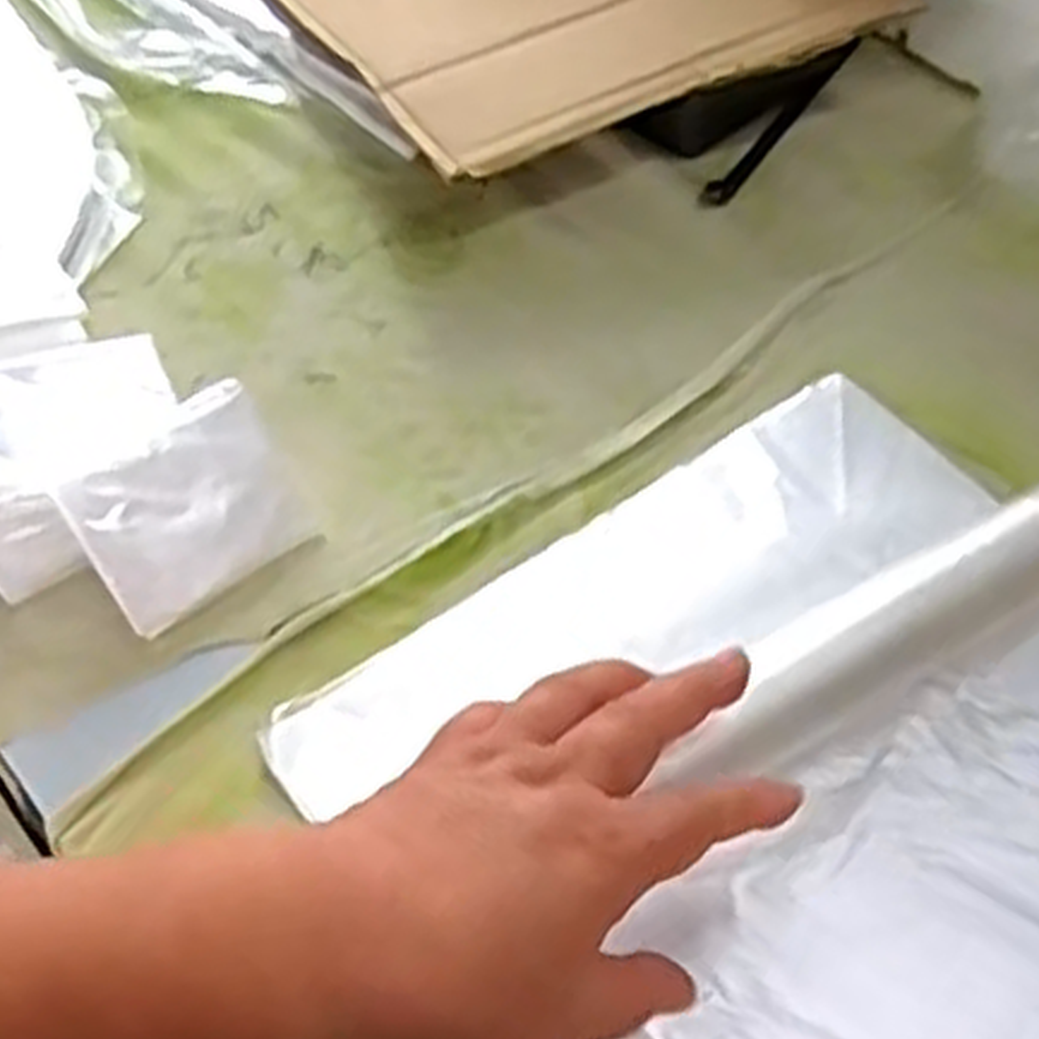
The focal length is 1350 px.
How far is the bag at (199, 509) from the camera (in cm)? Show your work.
Opposite edges: (88, 561), (274, 443)
Actual span ≈ 8.5 cm
Span in pixels = √((274 − 88)² + (561 − 443)²) = 220 px
Distance = focal length × actual span ÷ span in pixels = 1350 × 8.5 ÷ 220 = 52.2 cm
